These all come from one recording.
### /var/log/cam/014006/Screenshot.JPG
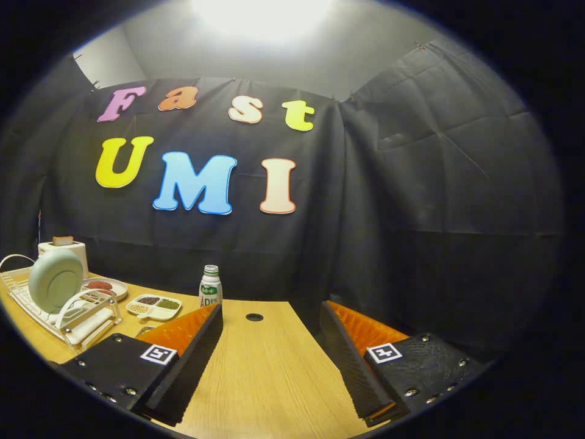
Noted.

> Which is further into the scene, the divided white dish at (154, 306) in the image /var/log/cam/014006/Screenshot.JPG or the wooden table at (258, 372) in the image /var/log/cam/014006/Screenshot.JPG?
The divided white dish.
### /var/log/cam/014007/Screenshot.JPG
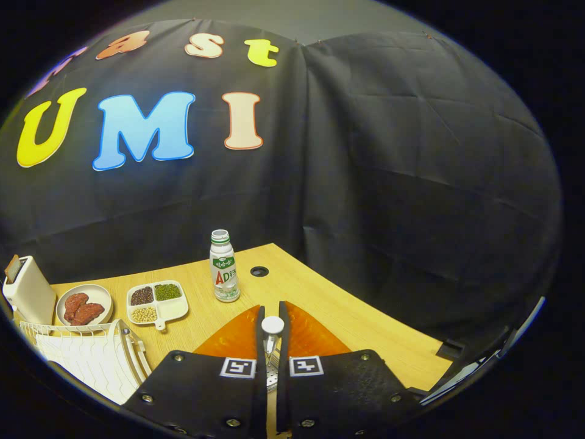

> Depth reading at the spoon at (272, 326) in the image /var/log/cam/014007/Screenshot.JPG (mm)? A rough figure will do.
100 mm.
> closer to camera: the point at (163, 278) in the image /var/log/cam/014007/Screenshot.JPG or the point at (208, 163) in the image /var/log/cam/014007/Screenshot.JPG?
The point at (163, 278) in the image /var/log/cam/014007/Screenshot.JPG.
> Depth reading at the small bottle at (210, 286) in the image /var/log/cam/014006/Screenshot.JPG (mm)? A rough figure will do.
427 mm.
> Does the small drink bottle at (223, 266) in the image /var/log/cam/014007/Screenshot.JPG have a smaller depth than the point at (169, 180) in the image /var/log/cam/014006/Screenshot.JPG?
Yes.
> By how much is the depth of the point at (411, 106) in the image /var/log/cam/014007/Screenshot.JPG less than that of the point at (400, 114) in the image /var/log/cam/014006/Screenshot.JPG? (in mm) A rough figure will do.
118 mm.
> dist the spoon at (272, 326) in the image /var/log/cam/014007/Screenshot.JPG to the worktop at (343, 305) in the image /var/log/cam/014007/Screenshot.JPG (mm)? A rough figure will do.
408 mm.
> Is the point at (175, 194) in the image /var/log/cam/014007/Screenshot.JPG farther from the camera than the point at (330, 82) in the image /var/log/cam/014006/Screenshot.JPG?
No.
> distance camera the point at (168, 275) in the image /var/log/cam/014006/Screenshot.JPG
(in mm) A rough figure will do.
692 mm.
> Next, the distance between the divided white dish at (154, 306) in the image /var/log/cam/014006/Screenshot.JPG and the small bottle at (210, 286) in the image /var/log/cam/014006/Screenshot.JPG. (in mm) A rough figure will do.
229 mm.
